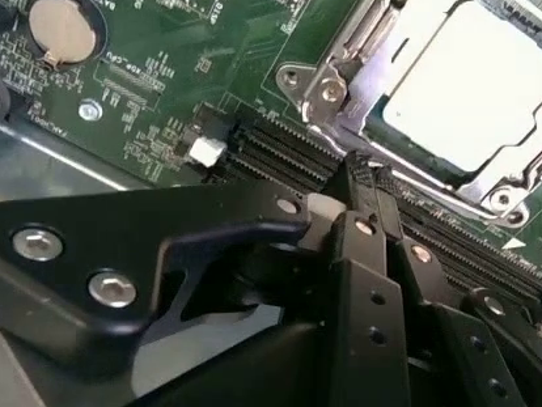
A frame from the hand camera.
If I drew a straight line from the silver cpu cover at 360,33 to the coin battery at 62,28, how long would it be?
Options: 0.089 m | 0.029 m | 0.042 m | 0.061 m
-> 0.089 m
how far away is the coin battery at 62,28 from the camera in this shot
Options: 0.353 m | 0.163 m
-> 0.163 m
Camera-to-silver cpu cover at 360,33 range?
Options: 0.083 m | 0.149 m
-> 0.149 m
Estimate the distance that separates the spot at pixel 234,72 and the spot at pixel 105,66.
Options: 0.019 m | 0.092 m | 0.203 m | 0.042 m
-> 0.042 m
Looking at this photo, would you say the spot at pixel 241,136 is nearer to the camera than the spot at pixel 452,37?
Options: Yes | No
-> No
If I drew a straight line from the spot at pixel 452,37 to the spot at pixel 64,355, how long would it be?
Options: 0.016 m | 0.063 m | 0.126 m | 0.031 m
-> 0.126 m
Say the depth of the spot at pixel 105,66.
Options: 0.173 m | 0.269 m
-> 0.173 m
